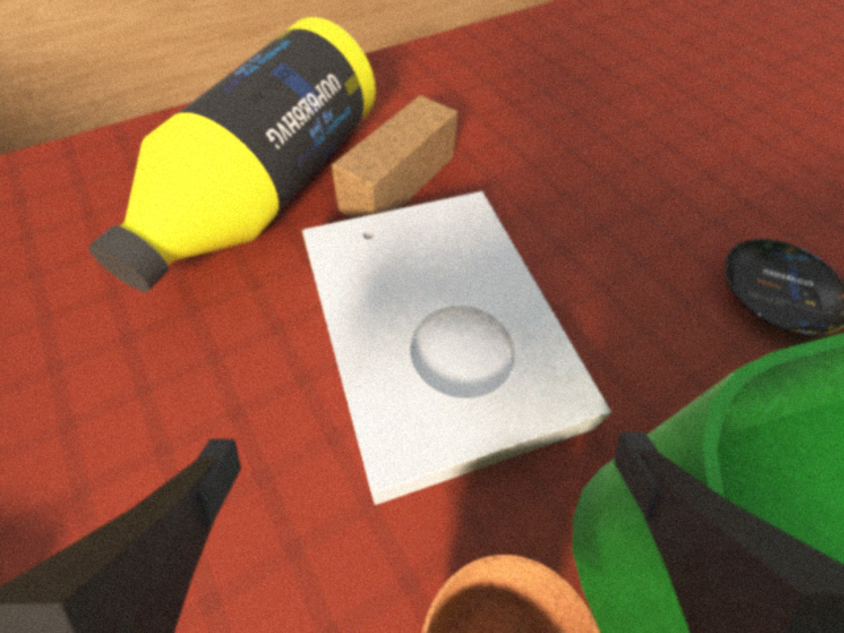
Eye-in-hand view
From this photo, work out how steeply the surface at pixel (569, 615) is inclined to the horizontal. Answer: about 81 degrees
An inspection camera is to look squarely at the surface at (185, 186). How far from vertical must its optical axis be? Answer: about 42 degrees
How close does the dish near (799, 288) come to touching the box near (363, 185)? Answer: about 176 mm
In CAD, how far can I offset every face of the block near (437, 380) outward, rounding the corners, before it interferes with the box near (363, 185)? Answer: about 7 mm
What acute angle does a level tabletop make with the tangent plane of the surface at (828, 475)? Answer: about 0 degrees
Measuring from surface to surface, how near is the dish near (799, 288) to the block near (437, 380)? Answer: about 105 mm
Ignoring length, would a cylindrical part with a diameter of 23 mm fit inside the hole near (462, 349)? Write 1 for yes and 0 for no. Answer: 1
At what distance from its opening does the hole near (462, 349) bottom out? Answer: about 7 mm
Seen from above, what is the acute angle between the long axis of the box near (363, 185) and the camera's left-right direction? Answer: about 55 degrees
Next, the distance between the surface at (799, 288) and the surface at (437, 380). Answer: about 216 mm
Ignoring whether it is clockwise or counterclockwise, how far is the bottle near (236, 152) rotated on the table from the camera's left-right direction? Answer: about 65 degrees
